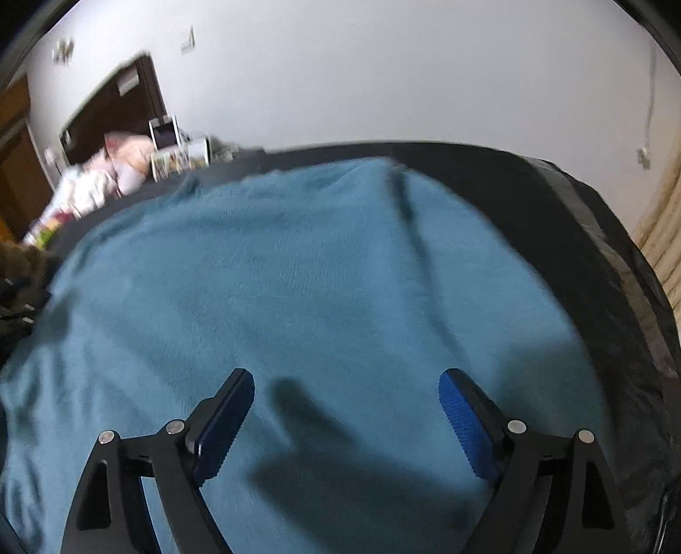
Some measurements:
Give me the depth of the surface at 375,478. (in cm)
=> 9.0 cm
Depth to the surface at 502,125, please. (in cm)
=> 56.4 cm
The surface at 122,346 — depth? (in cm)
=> 14.4 cm
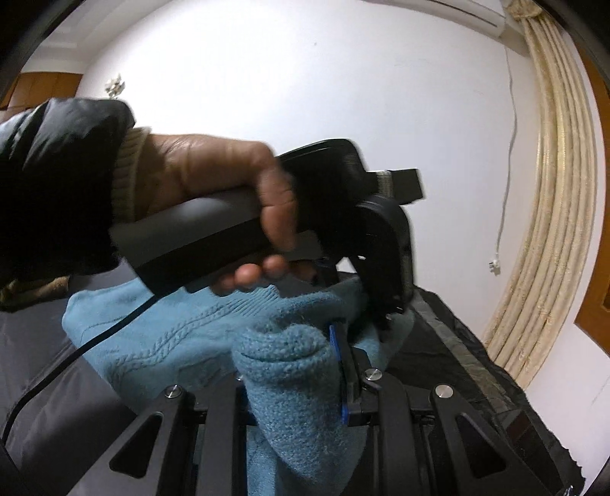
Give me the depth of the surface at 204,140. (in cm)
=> 8.7 cm
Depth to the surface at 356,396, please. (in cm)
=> 7.4 cm
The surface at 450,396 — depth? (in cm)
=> 6.2 cm
